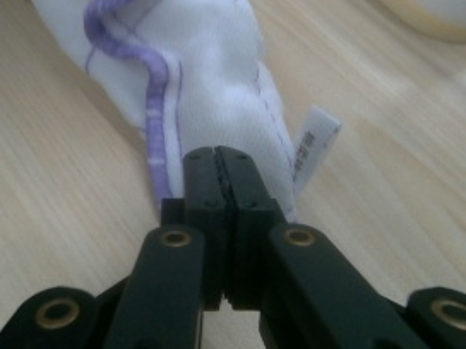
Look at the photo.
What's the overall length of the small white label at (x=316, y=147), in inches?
0.8 inches
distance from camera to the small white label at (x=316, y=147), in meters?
0.095 meters
